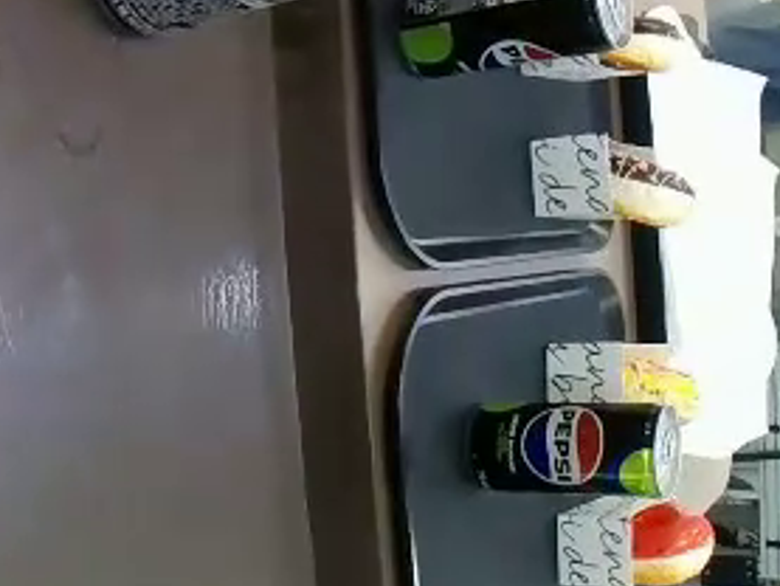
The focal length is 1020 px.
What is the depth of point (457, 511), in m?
0.569
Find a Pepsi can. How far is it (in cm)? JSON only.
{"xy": [530, 449], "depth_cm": 56.2}
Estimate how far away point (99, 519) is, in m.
0.334
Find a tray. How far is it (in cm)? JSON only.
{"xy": [23, 429], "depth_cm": 30.6}
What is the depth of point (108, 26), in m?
0.334
